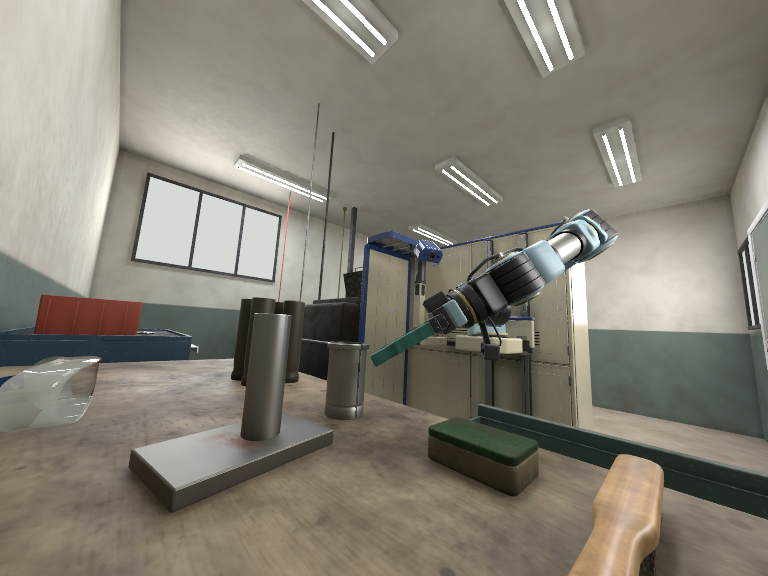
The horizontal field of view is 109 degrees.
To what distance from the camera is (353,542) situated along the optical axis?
0.177m

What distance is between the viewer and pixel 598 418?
3656 mm

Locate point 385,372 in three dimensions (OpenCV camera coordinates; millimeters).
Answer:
(7, 408, 1332)

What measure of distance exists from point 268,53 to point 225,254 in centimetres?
276.4

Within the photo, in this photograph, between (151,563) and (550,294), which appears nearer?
(151,563)

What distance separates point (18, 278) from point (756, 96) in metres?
4.612

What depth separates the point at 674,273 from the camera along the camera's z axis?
387.3cm

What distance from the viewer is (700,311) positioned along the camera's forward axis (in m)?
3.652

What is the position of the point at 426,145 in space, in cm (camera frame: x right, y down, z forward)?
(45.6, -153.1, 296.4)

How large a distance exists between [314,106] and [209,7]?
90.4 centimetres

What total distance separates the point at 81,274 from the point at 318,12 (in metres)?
2.666

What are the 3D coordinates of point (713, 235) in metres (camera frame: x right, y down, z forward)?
(4.371, -0.696, 3.661)

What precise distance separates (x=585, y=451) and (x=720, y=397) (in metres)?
4.900

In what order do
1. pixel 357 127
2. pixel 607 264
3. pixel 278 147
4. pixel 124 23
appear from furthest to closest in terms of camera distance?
pixel 607 264, pixel 278 147, pixel 357 127, pixel 124 23

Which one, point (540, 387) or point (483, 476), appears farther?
point (540, 387)

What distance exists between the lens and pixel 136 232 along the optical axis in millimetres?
3346

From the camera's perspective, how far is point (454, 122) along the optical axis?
2618 millimetres

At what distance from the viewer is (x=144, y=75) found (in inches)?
89.76

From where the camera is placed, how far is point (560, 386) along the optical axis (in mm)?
946

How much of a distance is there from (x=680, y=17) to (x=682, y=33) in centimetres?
13.7

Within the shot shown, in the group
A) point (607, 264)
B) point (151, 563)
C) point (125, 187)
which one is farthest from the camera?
point (607, 264)

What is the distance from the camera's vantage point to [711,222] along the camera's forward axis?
3689 mm
